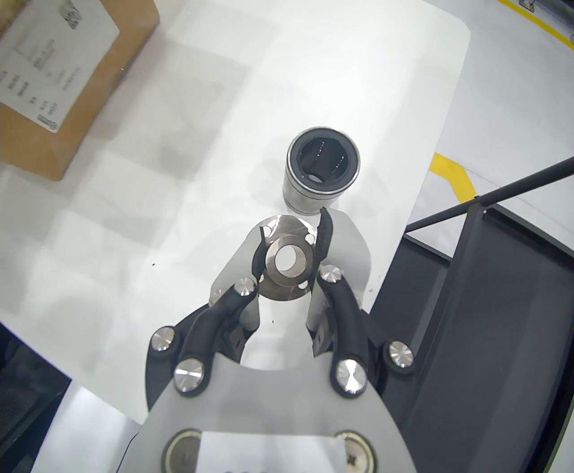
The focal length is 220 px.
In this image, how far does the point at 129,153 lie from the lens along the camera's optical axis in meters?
0.22

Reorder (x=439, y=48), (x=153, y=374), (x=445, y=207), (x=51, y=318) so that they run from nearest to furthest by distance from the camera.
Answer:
1. (x=153, y=374)
2. (x=51, y=318)
3. (x=439, y=48)
4. (x=445, y=207)

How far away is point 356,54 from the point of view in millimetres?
237

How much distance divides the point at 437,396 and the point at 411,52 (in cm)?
55.5

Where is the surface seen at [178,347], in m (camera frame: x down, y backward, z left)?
(0.041, -0.073, 0.034)

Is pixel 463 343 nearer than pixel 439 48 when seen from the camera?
No

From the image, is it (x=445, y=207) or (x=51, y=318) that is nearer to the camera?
(x=51, y=318)

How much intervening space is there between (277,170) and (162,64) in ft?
0.63

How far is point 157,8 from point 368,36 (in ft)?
0.90

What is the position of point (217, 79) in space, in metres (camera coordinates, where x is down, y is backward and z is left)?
(-0.171, -0.236, 0.067)

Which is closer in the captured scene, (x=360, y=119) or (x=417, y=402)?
(x=360, y=119)

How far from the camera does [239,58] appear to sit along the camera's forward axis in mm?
239

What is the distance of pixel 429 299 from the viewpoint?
742 millimetres

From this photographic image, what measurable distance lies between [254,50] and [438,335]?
1.796 ft

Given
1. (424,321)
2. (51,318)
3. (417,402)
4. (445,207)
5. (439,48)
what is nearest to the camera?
(51,318)

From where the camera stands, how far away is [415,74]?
0.761 feet

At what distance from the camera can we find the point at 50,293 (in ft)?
0.67

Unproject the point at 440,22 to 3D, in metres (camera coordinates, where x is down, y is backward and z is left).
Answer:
(-0.272, -0.243, -0.215)

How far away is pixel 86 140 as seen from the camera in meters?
0.23

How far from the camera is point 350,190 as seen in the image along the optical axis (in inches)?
8.45

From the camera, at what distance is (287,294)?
0.12 meters

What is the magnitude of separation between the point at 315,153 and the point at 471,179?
1.13 metres

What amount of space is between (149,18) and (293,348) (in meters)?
0.40
